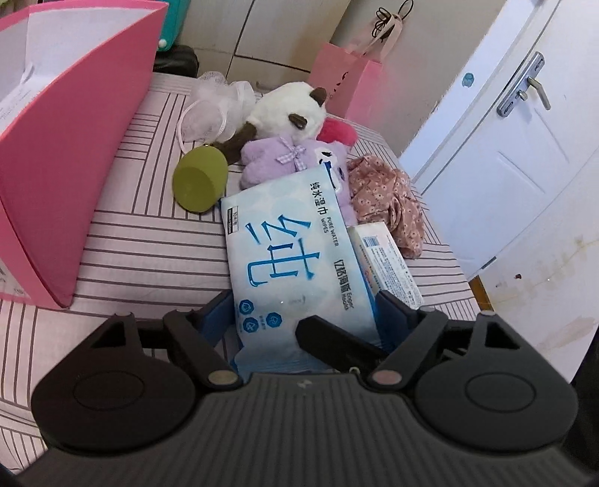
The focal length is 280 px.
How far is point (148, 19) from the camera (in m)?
0.15
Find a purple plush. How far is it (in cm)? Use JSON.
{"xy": [273, 158], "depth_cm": 22.0}
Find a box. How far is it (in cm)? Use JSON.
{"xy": [383, 266], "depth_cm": 20.5}
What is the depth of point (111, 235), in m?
0.15
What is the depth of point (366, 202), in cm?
23.9
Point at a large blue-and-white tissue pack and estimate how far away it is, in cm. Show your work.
Pixel: (294, 268)
Edge pixels: (233, 291), (356, 259)
Span in pixels = √((356 - 233)² + (291 - 259)²) = 127 px
Real span ≈ 6.9 cm
Depth = focal length × real span / span in pixels = 280 × 6.9 / 127 = 15.2 cm
